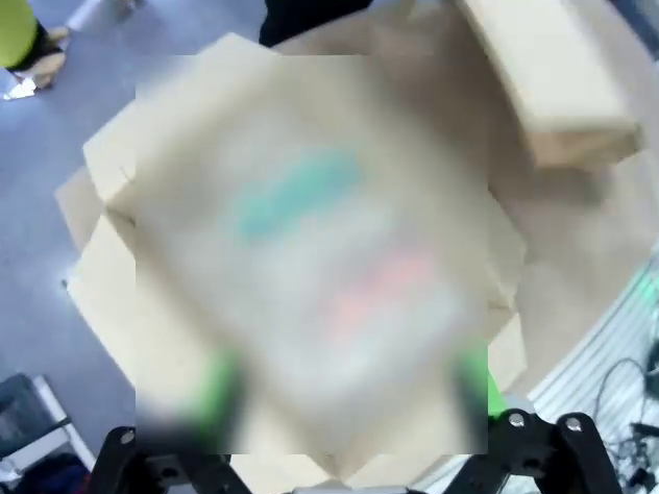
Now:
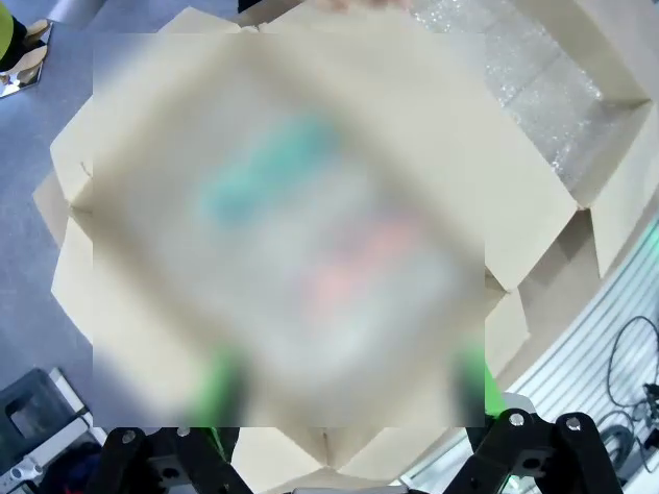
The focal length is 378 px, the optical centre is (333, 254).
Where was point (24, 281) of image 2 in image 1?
[18, 285]
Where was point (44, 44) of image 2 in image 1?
[61, 51]
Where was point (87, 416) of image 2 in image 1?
[68, 427]
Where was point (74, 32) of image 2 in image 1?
[94, 44]
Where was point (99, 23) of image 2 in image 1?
[120, 38]
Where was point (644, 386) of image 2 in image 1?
[631, 425]
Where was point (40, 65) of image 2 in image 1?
[56, 71]
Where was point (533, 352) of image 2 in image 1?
[528, 383]
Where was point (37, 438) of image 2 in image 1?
[16, 442]
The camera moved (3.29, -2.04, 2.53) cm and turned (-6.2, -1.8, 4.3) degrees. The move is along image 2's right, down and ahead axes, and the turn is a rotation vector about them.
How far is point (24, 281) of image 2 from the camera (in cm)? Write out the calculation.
Same point in image 1: (18, 285)
Lens distortion: too large to triangulate
Estimated depth ≈ 121.2 cm
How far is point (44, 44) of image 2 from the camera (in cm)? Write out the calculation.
Same point in image 1: (61, 51)
Lens distortion: too large to triangulate
Estimated depth ≈ 119.7 cm
